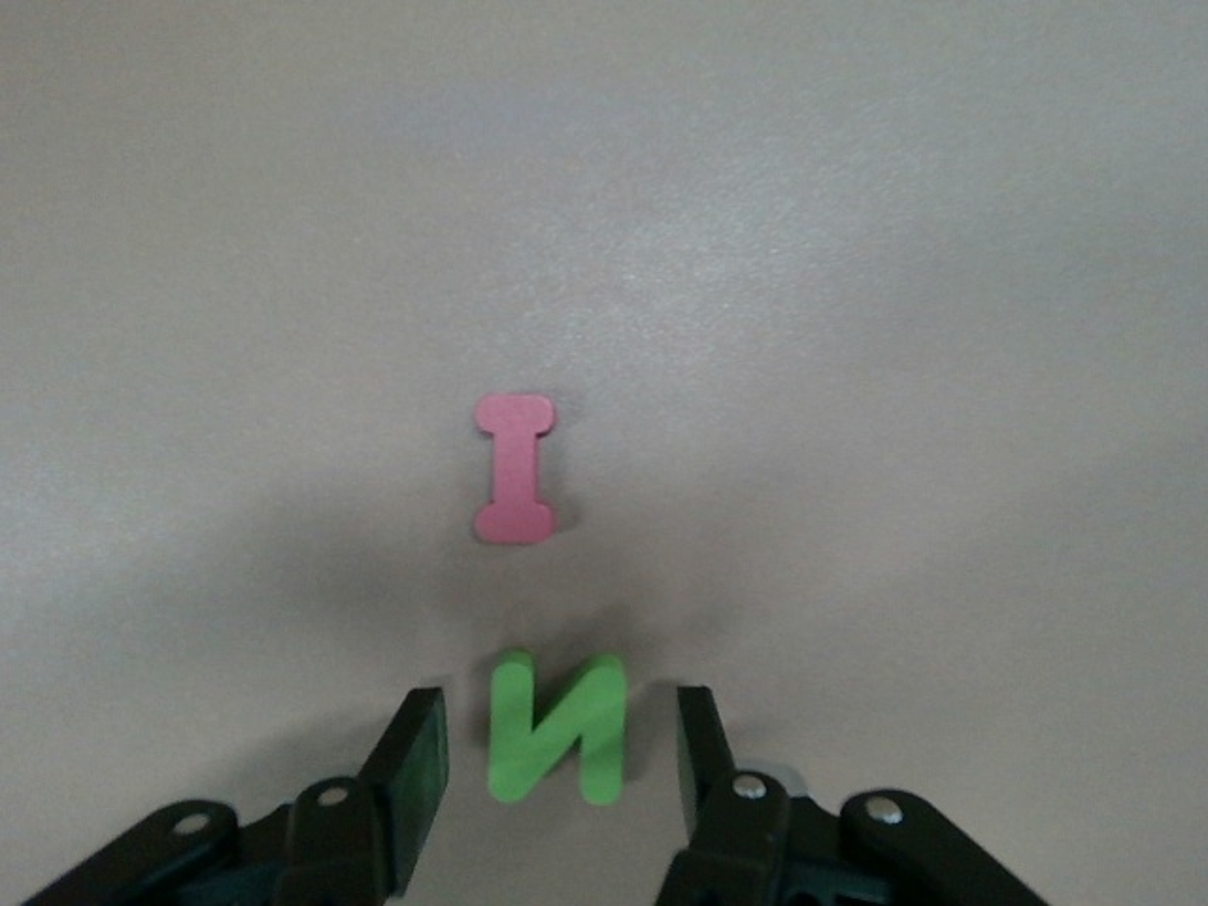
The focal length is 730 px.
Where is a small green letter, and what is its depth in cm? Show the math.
Location: (589, 712)
Opposite edges: (491, 725), (623, 730)
Size in the image = sqrt((623 - 491)^2 + (730 - 725)^2) = 132 px
True size ≈ 2.9 cm
Distance = focal length * true size / size in the image = 730 * 2.9 / 132 = 16.0 cm
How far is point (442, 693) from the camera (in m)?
0.161
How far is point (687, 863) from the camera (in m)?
0.090
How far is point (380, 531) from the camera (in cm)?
16.3
